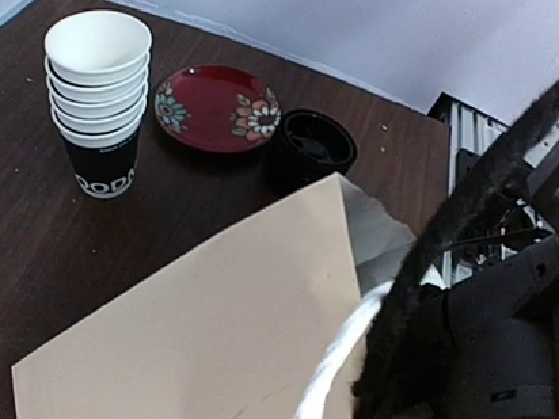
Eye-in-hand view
The depth of the spot at <162, 240> is 44.6 centimetres.
The range from the camera to the spot at <555, 366> is 8.6 centimetres.
The spot at <480, 67> is at a depth of 64.5 centimetres.
The picture puts the spot at <455, 10> at a depth of 58.9 centimetres.
The distance from the camera to the spot at <26, 328> comes out to 36.1 centimetres.
Judging by eye, the spot at <447, 407> is 9.9 centimetres from the camera.
From the lens, the spot at <491, 4> is about 56.3 centimetres away.
